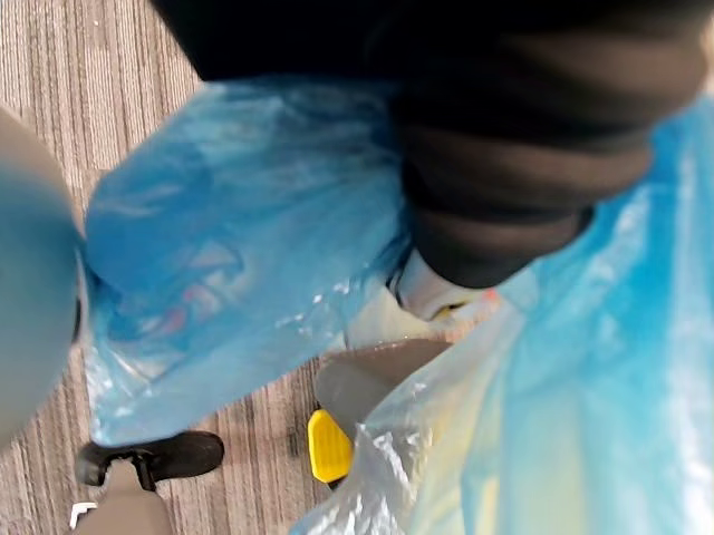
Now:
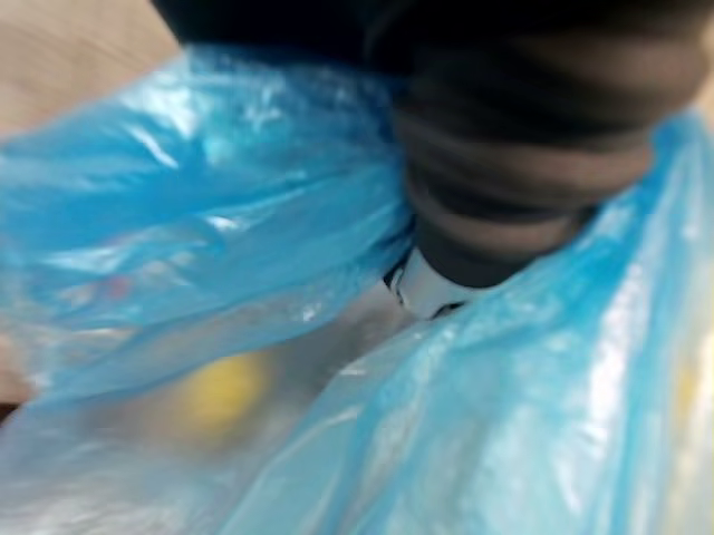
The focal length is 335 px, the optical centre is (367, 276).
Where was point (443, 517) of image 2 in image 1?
out of view
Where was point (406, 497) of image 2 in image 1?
out of view
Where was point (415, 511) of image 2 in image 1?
out of view
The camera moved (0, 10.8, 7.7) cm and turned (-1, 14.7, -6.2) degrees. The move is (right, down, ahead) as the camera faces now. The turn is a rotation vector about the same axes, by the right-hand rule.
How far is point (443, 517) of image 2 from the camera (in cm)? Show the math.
Same point in image 1: out of view, so can't triangulate
Depth: about 10.7 cm
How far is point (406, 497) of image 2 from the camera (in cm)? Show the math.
Same point in image 1: out of view, so can't triangulate
Depth: about 11.2 cm
